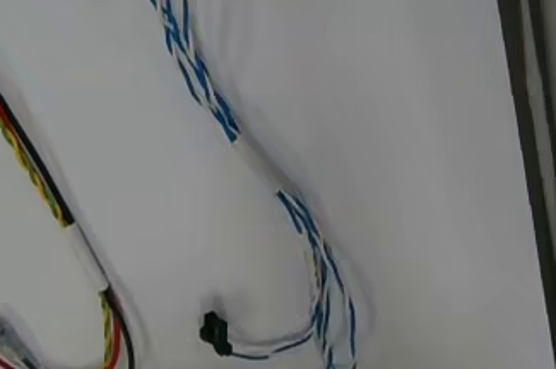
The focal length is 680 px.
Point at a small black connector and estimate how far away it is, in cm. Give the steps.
Position in the image: (211, 328)
Edges: (209, 311), (219, 355)
Span in the image = sqrt((219 - 209)^2 + (355 - 311)^2) = 45 px
Real span: about 1.5 cm
Distance = focal length * real span / span in the image = 680 * 1.5 / 45 = 22.7 cm
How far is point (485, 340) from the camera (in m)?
0.203
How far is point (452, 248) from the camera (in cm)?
19.5
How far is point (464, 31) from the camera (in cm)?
17.3
